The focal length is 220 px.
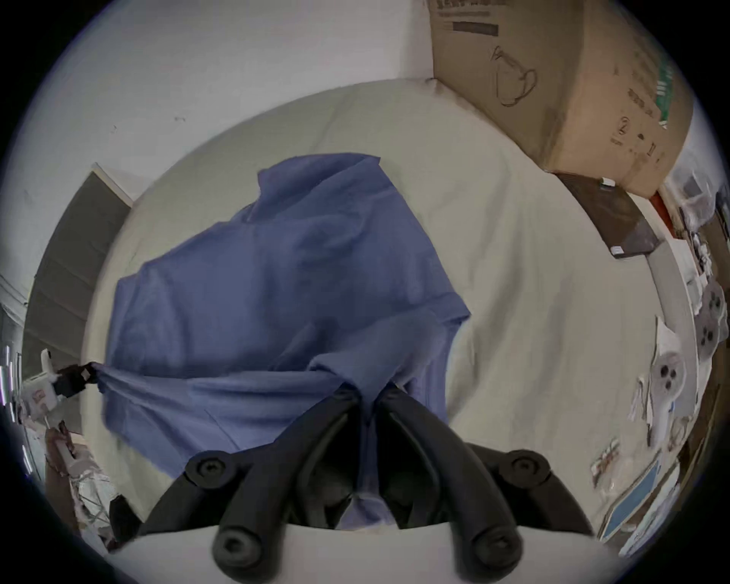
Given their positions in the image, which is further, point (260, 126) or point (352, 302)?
point (260, 126)

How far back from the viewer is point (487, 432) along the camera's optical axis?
12.5 centimetres

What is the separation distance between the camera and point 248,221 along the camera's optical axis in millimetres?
224

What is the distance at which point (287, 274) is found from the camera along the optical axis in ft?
0.635

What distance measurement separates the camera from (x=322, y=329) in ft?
0.547

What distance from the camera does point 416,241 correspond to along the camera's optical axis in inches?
7.43

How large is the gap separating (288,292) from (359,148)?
24.7 centimetres

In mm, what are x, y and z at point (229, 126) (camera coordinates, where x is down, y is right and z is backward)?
(-618, -507, -540)

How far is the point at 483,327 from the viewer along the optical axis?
0.157 meters

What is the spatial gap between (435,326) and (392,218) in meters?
0.112

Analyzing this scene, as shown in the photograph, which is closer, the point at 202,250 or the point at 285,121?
the point at 202,250

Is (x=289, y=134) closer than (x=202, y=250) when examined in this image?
No

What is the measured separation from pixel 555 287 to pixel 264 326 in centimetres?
27.9

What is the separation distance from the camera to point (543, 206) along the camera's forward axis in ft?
0.645

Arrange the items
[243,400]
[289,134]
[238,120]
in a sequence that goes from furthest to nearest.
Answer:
1. [238,120]
2. [289,134]
3. [243,400]

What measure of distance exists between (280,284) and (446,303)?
0.147 meters

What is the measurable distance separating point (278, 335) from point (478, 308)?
170mm

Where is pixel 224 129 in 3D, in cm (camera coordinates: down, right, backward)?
(-61.2, -52.7, -54.4)

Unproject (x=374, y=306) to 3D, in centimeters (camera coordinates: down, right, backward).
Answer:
(1.1, 0.7, -16.9)

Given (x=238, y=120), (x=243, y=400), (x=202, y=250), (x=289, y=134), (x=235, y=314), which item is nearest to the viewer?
(x=243, y=400)

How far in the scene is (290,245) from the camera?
201mm

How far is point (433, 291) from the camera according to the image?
6.68 inches

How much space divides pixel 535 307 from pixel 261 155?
19.27 inches
